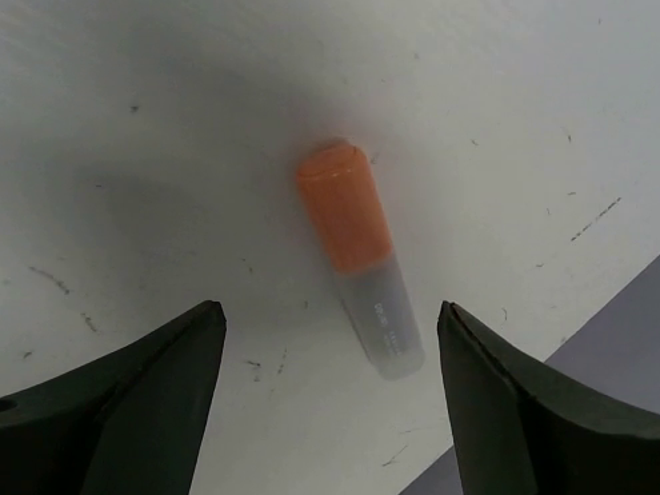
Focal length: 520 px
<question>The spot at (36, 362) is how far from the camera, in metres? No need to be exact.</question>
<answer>0.19</answer>
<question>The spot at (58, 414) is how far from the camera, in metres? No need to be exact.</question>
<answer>0.07</answer>
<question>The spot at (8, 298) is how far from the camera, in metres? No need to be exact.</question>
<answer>0.18</answer>
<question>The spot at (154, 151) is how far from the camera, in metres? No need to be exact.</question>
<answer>0.16</answer>
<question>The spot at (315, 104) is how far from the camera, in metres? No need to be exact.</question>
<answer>0.16</answer>
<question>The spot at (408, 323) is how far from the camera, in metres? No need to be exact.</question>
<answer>0.23</answer>
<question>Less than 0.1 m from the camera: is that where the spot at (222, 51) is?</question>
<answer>No.</answer>
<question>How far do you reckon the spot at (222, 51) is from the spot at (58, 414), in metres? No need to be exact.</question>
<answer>0.11</answer>
